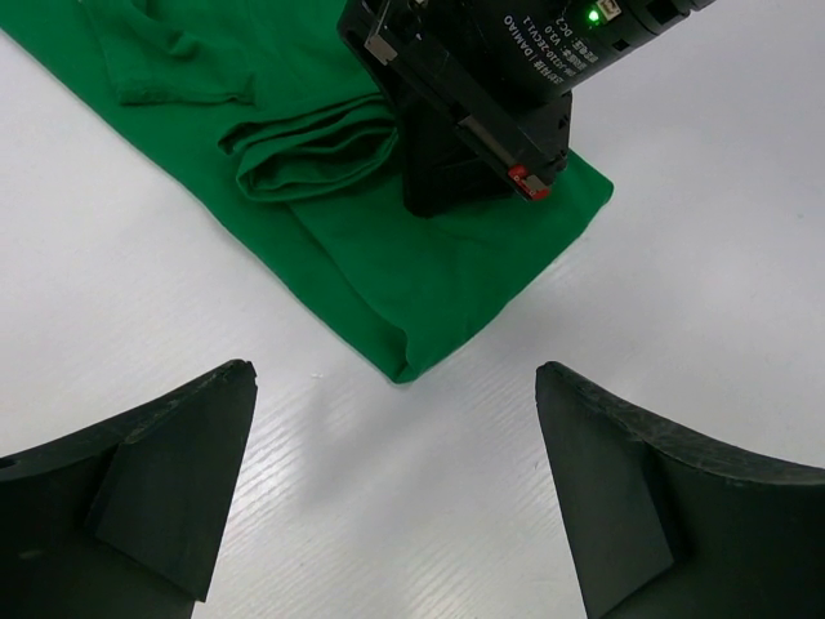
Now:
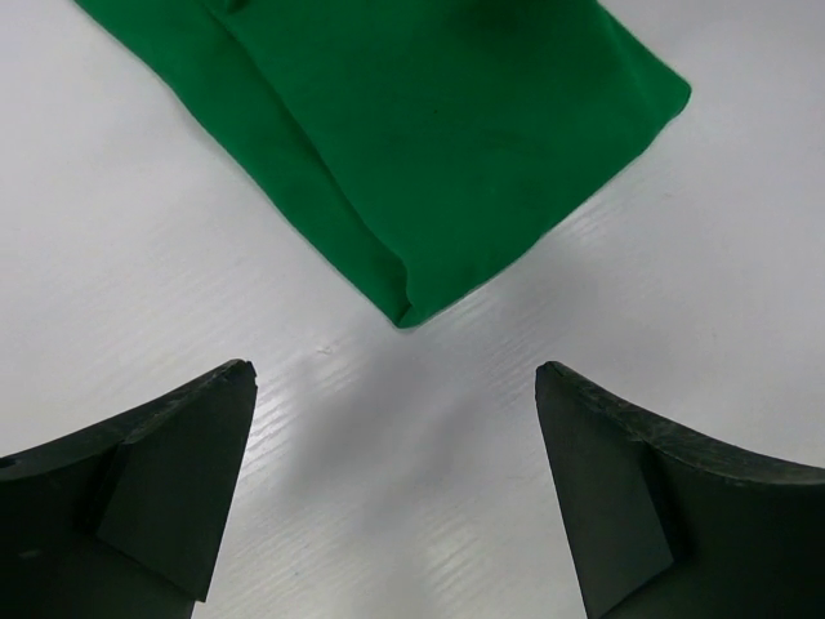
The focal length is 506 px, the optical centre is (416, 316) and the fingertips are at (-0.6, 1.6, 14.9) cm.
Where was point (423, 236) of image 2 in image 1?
[414, 311]
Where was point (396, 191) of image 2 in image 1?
[389, 276]
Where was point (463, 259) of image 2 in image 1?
[446, 327]
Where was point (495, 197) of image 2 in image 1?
[466, 277]
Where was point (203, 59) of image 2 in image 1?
[223, 176]
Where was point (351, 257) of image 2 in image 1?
[355, 329]
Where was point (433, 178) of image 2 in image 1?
[417, 264]
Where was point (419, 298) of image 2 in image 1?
[416, 359]
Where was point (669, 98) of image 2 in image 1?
[597, 193]
